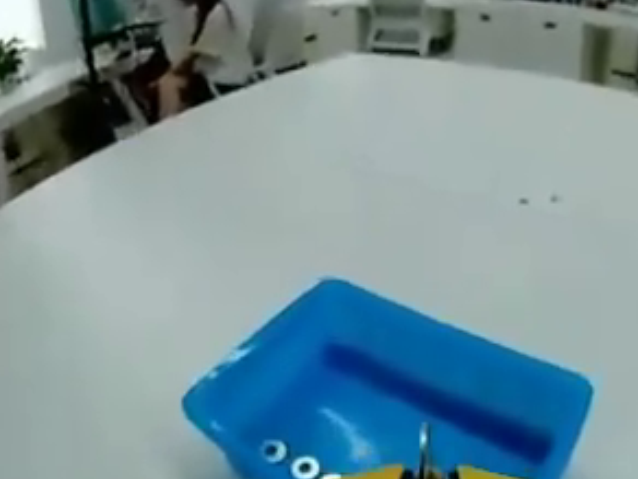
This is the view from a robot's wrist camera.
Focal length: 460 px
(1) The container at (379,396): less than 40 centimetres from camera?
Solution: yes
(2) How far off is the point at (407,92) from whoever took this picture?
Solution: 78.0 centimetres
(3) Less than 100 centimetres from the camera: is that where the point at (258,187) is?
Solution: yes
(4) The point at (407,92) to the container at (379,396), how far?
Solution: 64.0 centimetres
